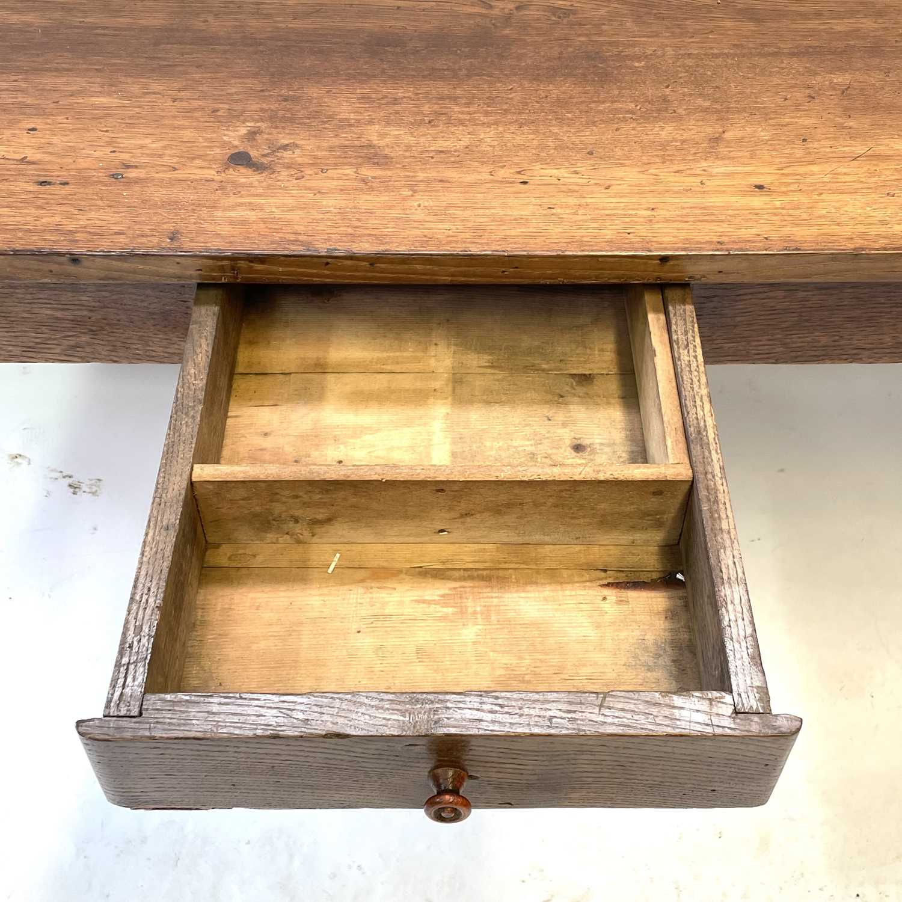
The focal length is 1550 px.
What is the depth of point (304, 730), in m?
0.89
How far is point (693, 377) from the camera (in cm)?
105.9
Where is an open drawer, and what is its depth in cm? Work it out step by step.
Pixel: (441, 562)
Opposite edges: (138, 578), (739, 557)
Size in pixels = sqrt((739 - 138)^2 + (578 - 557)^2) = 601 px
Real size ≈ 40.0 cm
Distance from the camera = focal length * real size / size in pixels = 1550 * 40.0 / 601 = 103.2 cm
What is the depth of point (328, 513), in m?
1.04
